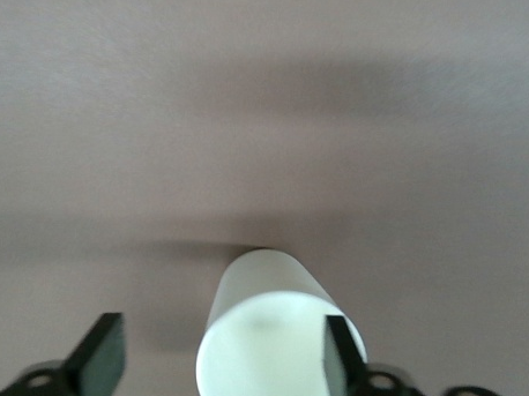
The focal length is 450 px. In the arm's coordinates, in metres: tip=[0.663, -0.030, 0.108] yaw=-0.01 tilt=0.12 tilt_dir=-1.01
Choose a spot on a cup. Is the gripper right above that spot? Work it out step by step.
Cup: pixel (270, 283)
Going straight down, the gripper lands at: (222, 246)
Error right in the picture ≈ 0.023 m
Error up in the picture ≈ 0.004 m
Picture right, in the arm's axes = (cos(yaw), sin(yaw)) = (cos(-0.01), sin(-0.01)) = (1.000, -0.010)
Picture up, in the arm's axes = (-sin(yaw), cos(yaw)) = (0.010, 1.000)
Move = error right × picture right + error up × picture up = 0.023 × (1.000, -0.010) + 0.004 × (0.010, 1.000) = (0.023, 0.004) m
Goal = tip + move = (0.663, -0.030) + (0.023, 0.004) = (0.686, -0.026) m
Distance to move = √(0.023² + 0.004²) = 0.023 m
Lined up (within 0.02 m)? 0.023 ≥ 0.02, so no
